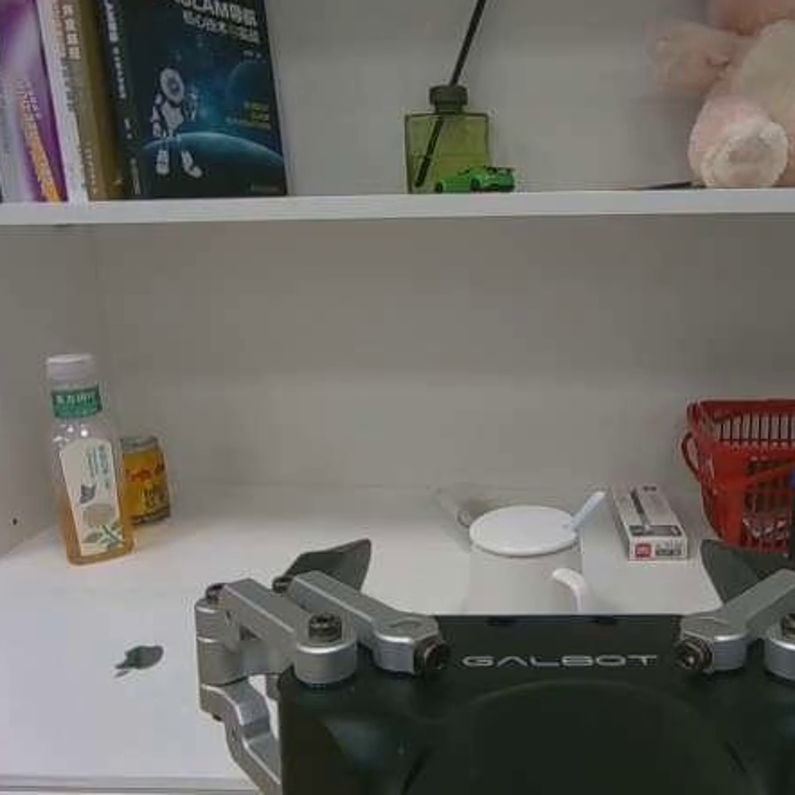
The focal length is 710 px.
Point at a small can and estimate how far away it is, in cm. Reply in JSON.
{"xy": [148, 490], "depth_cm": 77.2}
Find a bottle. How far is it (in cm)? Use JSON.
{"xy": [85, 439], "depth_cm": 67.5}
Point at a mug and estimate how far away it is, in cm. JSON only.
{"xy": [524, 547], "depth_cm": 50.8}
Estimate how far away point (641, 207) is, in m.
0.40
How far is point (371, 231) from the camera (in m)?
0.60
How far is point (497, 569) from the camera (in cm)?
51.3
